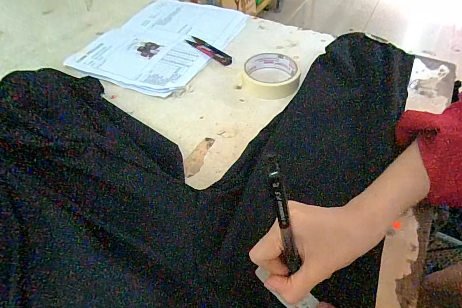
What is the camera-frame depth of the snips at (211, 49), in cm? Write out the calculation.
Edges: (186, 39), (230, 65)
Real size across the view ≈ 8.8 cm
Size in pixels = sqrt((230 - 186)^2 + (65 - 39)^2) = 51 px
Focal length ≈ 300 px
Depth = focal length * real size / size in pixels = 300 * 8.8 / 51 = 51.8 cm
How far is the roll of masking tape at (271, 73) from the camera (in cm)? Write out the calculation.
Edges: (242, 76), (300, 76)
Real size across the view ≈ 8.9 cm
Size in pixels = 300 - 242 = 58 px
Depth = focal length * real size / size in pixels = 300 * 8.9 / 58 = 46.0 cm
